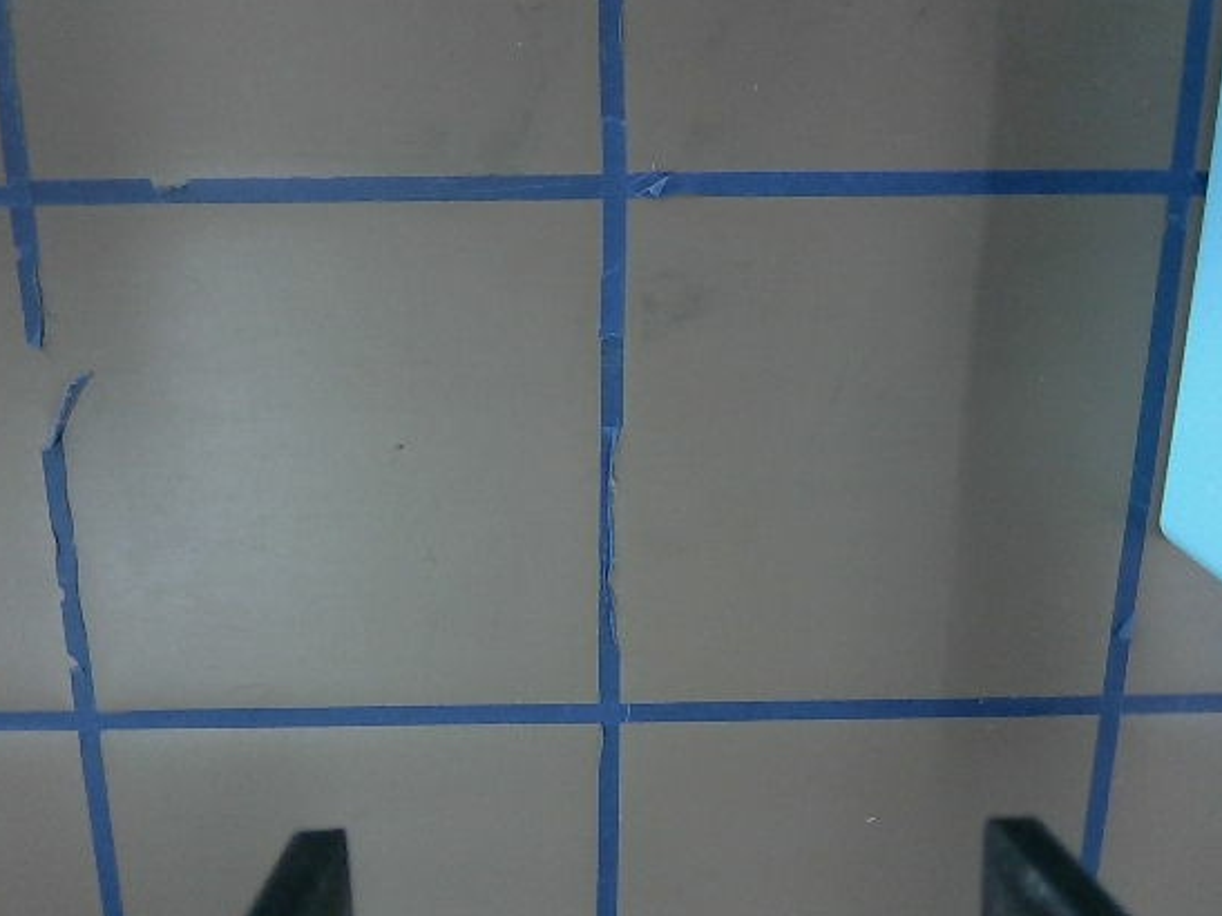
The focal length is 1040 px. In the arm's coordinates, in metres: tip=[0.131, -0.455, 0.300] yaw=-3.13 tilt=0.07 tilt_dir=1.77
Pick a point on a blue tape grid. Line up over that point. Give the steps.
Blue tape grid: at (1182, 182)
Spot straight below the gripper: (602, 475)
Error right in the picture: about 0.244 m
Error up in the picture: about 0.121 m
Picture right, in the arm's axes = (cos(yaw), sin(yaw)) = (cos(-3.13), sin(-3.13)) = (-1.000, -0.012)
Picture up, in the arm's axes = (-sin(yaw), cos(yaw)) = (0.012, -1.000)
Move = error right * picture right + error up * picture up = 0.244 * (-1.000, -0.012) + 0.121 * (0.012, -1.000) = (-0.243, -0.124) m
New position = tip + move = (0.131, -0.455) + (-0.243, -0.124) = (-0.112, -0.579) m
Distance to move = sqrt((-0.243)^2 + (-0.124)^2) = 0.273 m
Lined up to begin with (within 0.02 m)? 0.273 >= 0.02, so no
